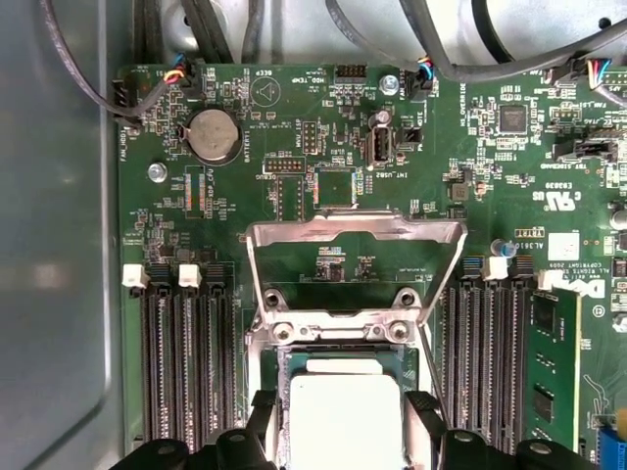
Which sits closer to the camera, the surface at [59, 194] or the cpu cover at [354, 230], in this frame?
the surface at [59, 194]
